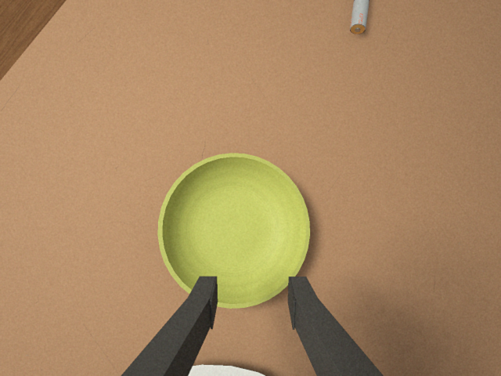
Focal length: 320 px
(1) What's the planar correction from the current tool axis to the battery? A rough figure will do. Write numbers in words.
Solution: Right: four inches / up: six inches
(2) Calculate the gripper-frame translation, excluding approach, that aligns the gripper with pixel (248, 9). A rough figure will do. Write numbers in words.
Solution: Left: zero inches / up: seven inches
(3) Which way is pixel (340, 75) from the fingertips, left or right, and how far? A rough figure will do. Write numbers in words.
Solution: Right: three inches
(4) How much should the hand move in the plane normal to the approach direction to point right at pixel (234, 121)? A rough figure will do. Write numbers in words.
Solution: Left: one inch / up: three inches
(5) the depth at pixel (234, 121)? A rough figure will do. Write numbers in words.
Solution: Eleven inches
